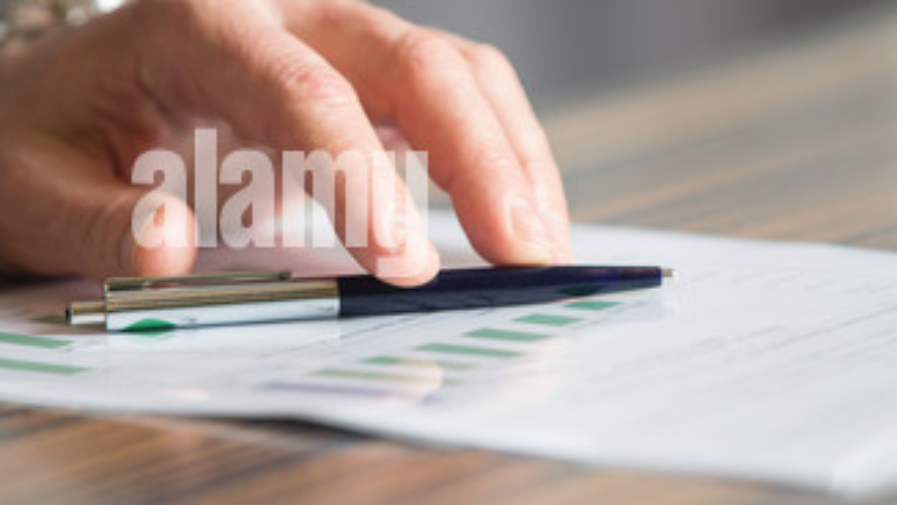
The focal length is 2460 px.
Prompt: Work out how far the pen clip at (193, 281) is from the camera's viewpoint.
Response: 0.492 meters.

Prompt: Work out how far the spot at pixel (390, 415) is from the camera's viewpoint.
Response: 0.421 meters.

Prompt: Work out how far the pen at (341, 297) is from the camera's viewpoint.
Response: 0.490 meters.

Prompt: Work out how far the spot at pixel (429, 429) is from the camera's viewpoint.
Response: 0.416 meters.

